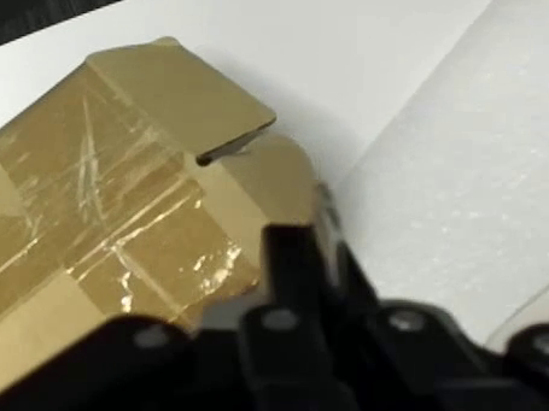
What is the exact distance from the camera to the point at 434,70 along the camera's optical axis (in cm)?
36.5

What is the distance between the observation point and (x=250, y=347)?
0.123 metres

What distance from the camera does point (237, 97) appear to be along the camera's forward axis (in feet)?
1.104

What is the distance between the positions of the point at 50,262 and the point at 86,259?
15 mm

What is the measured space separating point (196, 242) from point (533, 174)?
0.121m

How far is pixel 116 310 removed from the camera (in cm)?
28.4

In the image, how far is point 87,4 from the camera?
1830 millimetres

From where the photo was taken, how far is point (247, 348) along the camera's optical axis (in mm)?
123

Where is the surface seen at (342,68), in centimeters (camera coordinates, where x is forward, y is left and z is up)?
(39.1, -2.8, 6.0)

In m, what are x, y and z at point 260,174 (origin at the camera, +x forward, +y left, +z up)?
(0.299, 0.005, 0.011)

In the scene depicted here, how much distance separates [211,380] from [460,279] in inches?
7.79

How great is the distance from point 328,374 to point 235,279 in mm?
175

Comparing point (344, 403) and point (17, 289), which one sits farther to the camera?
point (17, 289)

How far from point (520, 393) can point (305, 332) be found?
0.030 metres

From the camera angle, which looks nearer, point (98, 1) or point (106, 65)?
point (106, 65)

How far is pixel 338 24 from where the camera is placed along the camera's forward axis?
40.8 cm

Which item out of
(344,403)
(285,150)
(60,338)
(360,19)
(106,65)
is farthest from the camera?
(360,19)

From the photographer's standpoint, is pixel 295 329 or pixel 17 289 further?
pixel 17 289

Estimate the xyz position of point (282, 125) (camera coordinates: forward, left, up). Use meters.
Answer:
(0.384, -0.003, 0.034)

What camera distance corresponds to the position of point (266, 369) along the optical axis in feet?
0.375

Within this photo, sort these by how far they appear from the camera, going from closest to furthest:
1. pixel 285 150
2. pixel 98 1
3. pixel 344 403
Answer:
pixel 344 403, pixel 285 150, pixel 98 1

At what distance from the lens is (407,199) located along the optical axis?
33.2cm

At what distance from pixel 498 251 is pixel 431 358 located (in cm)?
19.4
